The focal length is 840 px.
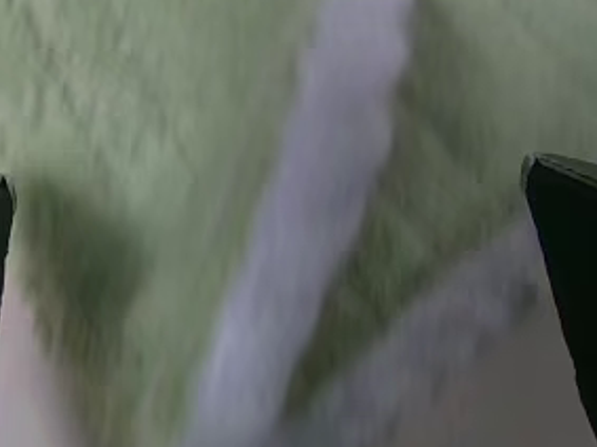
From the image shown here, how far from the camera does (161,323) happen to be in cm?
10.2

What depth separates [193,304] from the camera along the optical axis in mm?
103

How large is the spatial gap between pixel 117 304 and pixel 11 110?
0.031m

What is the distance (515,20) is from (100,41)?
0.207 ft

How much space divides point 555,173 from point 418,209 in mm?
19

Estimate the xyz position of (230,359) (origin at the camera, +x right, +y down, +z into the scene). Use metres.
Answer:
(-0.008, 0.016, 0.102)

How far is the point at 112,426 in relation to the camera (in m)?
0.101

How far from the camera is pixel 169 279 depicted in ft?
0.340

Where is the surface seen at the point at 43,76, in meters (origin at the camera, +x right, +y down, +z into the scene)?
(-0.035, -0.020, 0.111)

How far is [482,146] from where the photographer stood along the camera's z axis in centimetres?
11.8

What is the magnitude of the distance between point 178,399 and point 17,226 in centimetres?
3.0

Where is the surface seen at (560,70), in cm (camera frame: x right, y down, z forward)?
(3.9, -2.3, 12.8)

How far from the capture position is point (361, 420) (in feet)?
0.338

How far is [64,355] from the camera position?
10.1cm

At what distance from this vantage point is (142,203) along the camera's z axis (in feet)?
0.350

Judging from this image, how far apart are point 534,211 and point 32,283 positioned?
6.1cm

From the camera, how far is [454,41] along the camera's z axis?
0.125 metres

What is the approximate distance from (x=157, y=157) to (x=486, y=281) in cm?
4.5
